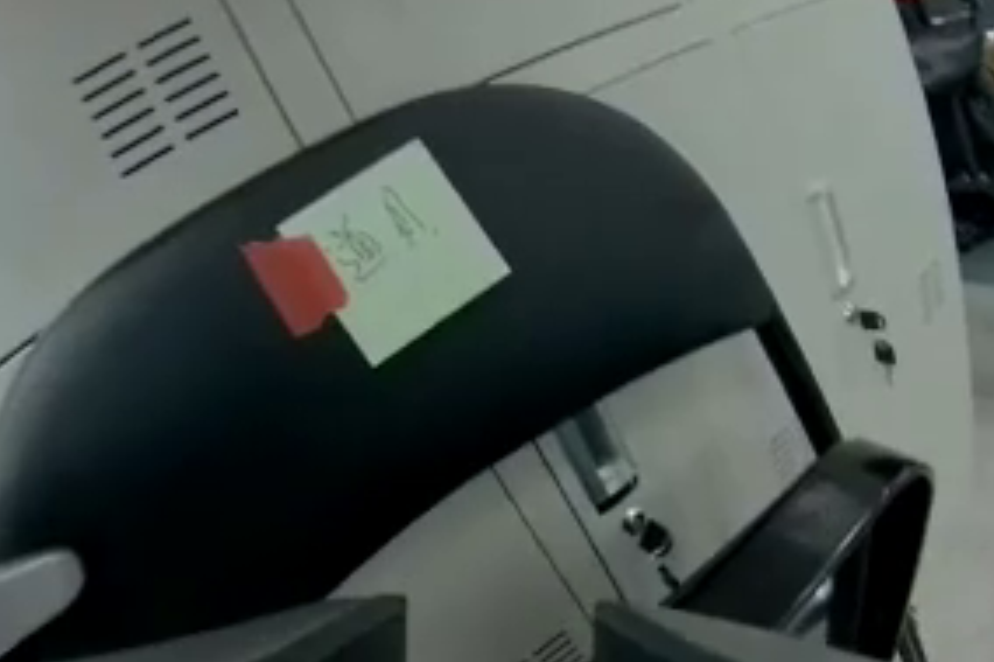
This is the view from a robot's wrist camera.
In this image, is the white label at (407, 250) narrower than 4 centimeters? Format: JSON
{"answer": false}
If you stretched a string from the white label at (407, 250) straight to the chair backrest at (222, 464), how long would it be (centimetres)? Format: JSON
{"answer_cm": 12.6}
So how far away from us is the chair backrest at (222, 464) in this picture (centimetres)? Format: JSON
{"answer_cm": 21.3}
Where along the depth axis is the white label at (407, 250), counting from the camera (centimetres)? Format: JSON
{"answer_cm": 23.3}
